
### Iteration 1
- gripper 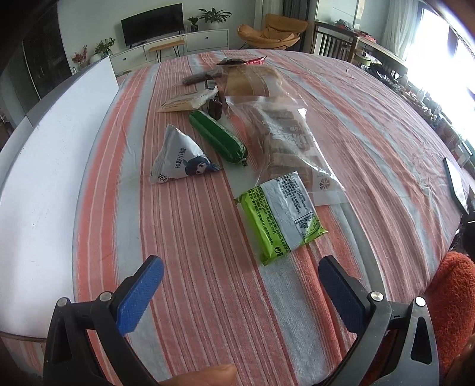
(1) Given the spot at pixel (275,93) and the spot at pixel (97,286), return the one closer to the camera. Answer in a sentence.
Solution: That would be the spot at pixel (97,286).

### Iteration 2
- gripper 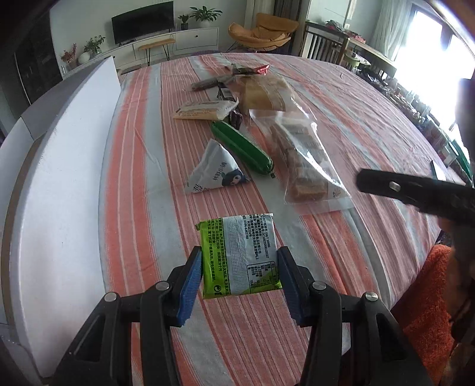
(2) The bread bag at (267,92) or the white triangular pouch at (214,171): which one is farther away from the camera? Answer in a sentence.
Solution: The bread bag is the more distant one.
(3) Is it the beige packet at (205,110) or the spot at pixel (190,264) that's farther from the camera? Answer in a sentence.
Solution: I'd go with the beige packet at (205,110).

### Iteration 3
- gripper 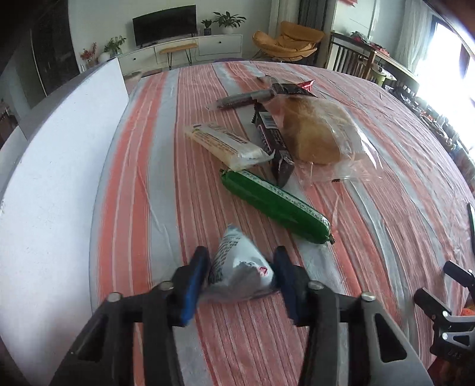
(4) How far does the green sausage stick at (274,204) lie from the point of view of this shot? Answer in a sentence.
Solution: It's 13 cm away.
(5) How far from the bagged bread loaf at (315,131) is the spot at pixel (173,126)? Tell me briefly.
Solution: 17 cm
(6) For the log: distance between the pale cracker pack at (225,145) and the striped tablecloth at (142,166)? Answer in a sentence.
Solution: That's roughly 9 cm.

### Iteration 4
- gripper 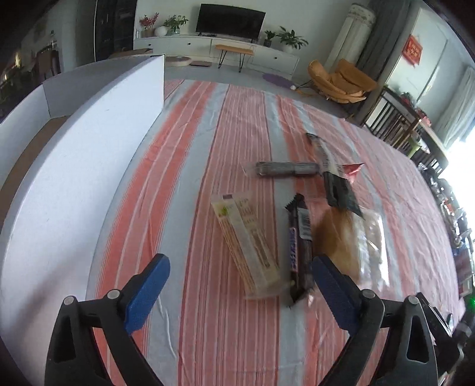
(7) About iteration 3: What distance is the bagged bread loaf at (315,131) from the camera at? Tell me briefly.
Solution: Somewhere near 14 cm.
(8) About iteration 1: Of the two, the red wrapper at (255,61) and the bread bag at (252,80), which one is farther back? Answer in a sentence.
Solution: I'd go with the red wrapper.
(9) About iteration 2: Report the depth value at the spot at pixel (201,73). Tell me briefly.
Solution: Somewhere near 33 cm.
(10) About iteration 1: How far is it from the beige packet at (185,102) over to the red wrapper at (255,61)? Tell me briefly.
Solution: 21 cm or so.
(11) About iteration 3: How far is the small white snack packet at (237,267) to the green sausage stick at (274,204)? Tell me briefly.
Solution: Roughly 6 cm in a straight line.
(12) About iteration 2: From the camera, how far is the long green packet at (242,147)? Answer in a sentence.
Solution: The camera is 19 cm from the long green packet at (242,147).
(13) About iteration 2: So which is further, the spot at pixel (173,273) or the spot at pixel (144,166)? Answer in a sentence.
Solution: The spot at pixel (144,166) is further.
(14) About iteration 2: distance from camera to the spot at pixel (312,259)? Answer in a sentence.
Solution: The camera is 15 cm from the spot at pixel (312,259).
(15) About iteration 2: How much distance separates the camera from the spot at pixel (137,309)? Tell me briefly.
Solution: Somewhere near 6 cm.
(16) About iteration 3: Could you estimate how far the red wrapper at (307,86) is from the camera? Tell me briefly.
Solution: Around 24 cm.
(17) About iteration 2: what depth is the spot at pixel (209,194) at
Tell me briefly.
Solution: About 18 cm from the camera.
